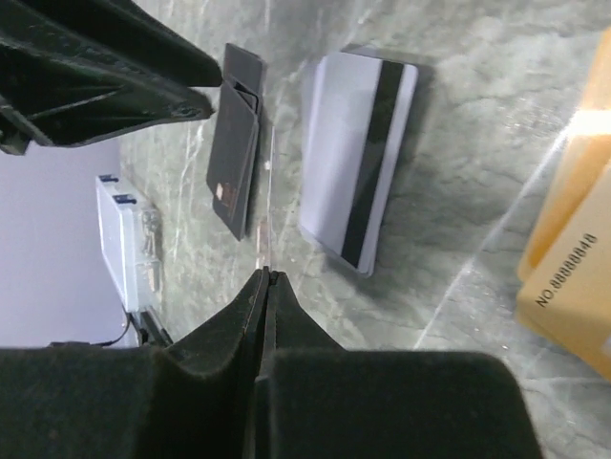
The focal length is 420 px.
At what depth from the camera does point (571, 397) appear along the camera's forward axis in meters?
0.123

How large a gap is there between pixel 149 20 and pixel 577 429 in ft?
0.719

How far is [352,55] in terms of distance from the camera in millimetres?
173

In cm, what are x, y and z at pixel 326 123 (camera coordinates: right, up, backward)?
(1.0, 4.8, -19.1)

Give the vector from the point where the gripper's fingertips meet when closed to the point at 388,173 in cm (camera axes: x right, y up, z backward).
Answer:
(4.5, 4.0, -1.5)

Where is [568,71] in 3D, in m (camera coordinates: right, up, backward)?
(0.071, 0.043, -0.114)

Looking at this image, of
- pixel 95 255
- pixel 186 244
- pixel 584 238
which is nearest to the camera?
pixel 584 238

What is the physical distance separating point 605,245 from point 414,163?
70mm

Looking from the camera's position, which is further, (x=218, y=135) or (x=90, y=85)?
(x=218, y=135)

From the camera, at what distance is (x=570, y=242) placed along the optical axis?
0.113m

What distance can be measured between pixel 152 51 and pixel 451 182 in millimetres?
143

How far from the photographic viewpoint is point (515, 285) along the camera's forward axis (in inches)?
5.25

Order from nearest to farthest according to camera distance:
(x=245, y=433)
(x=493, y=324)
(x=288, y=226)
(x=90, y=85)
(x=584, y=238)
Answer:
(x=245, y=433), (x=584, y=238), (x=493, y=324), (x=90, y=85), (x=288, y=226)

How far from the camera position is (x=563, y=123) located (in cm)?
11.6

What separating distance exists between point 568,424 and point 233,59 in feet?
0.861

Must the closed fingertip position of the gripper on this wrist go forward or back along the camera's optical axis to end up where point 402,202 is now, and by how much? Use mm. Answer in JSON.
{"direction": "forward", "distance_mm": 19}

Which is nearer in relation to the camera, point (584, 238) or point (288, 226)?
point (584, 238)

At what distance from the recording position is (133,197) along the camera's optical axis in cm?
50.9

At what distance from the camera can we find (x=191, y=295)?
1.377ft

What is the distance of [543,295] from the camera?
12.0 centimetres

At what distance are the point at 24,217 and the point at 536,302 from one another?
750 mm

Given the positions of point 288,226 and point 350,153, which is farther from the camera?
point 288,226

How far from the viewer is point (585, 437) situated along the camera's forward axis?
121mm

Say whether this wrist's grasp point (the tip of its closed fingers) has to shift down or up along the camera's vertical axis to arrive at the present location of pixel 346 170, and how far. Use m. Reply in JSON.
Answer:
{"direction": "up", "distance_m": 0.044}

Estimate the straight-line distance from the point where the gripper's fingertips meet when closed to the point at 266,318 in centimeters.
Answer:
5.1

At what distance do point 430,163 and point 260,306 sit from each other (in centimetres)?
8.8

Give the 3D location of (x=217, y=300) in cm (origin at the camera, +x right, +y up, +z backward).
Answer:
(-7.8, -6.2, -35.9)
